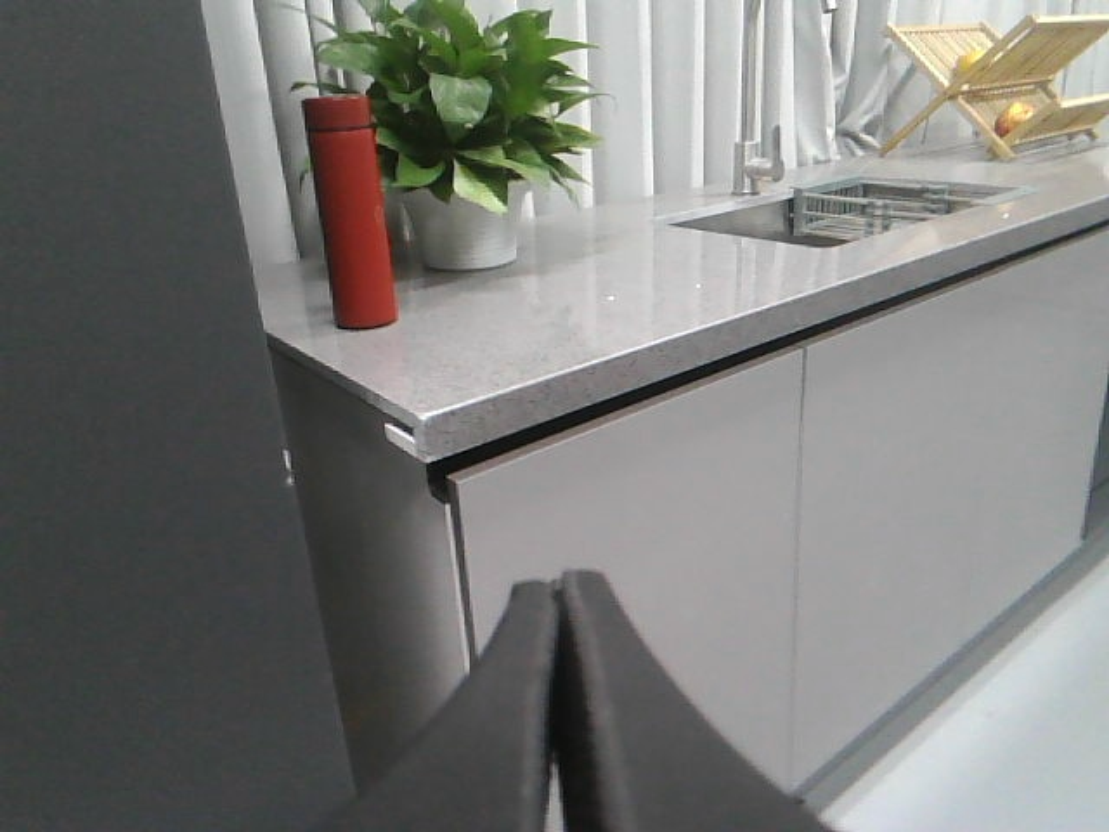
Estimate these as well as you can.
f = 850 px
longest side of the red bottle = 23 centimeters
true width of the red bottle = 6 centimeters
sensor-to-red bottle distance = 80 centimeters
